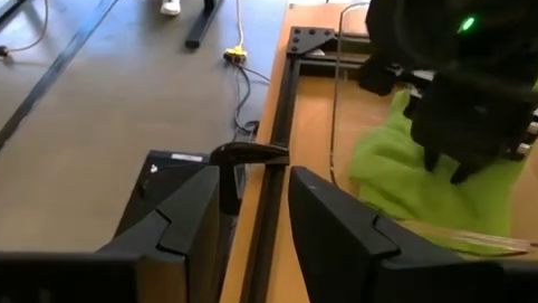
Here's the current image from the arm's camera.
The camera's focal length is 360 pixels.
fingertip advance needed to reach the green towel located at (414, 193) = 183 millimetres
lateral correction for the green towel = right
